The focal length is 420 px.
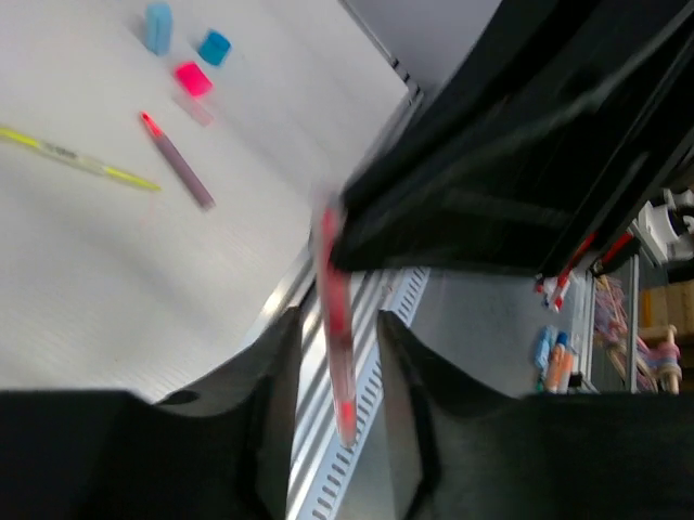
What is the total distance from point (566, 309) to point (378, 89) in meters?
0.56

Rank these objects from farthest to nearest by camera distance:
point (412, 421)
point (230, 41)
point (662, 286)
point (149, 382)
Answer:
1. point (662, 286)
2. point (230, 41)
3. point (149, 382)
4. point (412, 421)

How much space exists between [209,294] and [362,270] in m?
0.29

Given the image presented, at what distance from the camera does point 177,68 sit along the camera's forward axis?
417 mm

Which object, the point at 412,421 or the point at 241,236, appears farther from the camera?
the point at 241,236

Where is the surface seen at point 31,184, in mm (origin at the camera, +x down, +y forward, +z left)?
(-60, 318, 241)

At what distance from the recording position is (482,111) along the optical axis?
0.438 ft

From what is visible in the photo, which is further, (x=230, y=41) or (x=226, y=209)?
(x=230, y=41)

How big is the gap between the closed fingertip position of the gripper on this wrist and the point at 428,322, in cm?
43.2

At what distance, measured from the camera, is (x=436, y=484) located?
0.06 meters

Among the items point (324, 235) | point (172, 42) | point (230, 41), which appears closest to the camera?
point (324, 235)

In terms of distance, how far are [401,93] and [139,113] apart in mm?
423

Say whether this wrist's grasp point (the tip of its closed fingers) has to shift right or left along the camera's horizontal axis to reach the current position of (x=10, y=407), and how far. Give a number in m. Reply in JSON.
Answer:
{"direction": "left", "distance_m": 0.025}

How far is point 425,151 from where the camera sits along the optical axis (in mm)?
131

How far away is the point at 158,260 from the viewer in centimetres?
36.3

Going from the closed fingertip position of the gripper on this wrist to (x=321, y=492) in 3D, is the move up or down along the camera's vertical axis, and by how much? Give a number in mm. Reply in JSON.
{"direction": "down", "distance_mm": 198}

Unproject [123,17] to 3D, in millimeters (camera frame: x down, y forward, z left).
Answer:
(-238, 403, 218)

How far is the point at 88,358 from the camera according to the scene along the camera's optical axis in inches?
12.22

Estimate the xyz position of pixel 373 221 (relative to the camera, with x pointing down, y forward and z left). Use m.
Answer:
(-0.012, 0.122, -0.007)

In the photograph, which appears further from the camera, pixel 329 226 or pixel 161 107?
pixel 161 107

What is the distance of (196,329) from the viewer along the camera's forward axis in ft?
1.21

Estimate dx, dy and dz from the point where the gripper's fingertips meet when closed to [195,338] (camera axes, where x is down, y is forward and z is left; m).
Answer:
(0.045, 0.216, 0.131)

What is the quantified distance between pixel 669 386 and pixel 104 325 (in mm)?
2404

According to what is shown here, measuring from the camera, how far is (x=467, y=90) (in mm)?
134

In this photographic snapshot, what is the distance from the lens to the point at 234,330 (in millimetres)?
390

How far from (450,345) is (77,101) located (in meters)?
0.50

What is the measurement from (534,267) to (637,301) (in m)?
2.40
